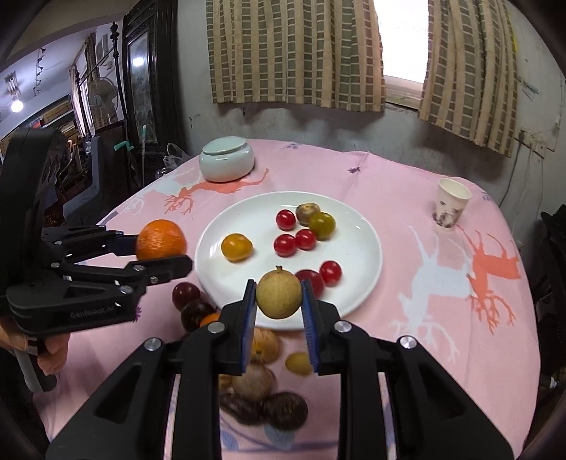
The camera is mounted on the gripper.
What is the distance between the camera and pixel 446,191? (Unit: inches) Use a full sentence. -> The camera sees pixel 446,191 at a depth of 11.3 in.
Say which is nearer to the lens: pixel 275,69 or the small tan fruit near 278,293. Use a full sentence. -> Comparing pixel 275,69 and the small tan fruit near 278,293, the smaller distance from the camera belongs to the small tan fruit near 278,293.
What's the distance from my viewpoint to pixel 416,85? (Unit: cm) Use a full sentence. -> Relative to the camera, pixel 416,85 sits at a depth of 65.4 cm.
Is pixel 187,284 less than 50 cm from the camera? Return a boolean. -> True
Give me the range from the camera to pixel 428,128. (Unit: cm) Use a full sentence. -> The distance from the camera to pixel 428,128 is 72.2 cm.
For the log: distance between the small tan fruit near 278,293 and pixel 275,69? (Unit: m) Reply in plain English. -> Straight-line distance, the small tan fruit near 278,293 to pixel 275,69: 1.130 m.
